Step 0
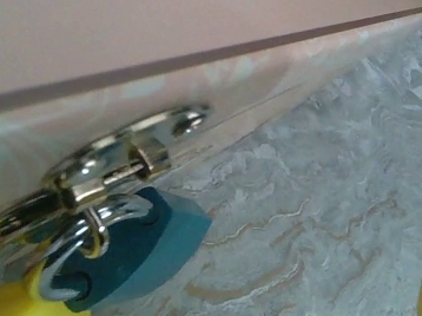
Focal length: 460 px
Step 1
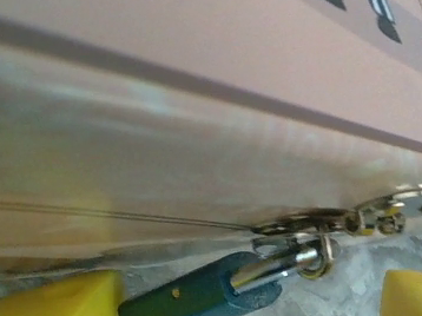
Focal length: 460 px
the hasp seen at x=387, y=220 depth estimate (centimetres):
8.1
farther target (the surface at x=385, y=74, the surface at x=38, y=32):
surface at x=385, y=74
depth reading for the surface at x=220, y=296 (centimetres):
8.2
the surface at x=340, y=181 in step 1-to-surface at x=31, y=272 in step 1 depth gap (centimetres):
3.3
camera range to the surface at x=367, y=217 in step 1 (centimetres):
8.0
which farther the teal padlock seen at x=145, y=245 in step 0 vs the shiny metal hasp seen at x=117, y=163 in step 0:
teal padlock
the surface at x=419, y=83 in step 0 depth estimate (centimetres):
33.1
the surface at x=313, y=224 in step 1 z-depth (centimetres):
8.1
